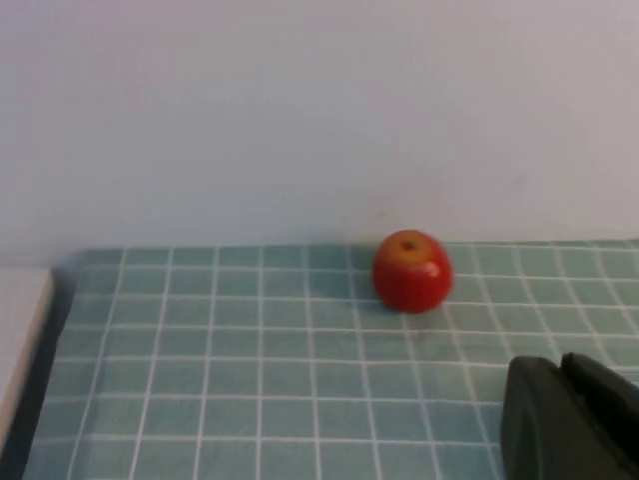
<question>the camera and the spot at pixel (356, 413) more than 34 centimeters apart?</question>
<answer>Yes</answer>
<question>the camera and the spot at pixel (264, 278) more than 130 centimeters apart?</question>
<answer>No</answer>
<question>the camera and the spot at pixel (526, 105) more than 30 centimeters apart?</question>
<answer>Yes</answer>
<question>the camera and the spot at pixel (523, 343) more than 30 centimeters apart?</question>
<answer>Yes</answer>
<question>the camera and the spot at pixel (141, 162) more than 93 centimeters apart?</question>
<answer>No</answer>
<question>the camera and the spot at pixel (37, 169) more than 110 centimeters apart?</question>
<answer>No</answer>
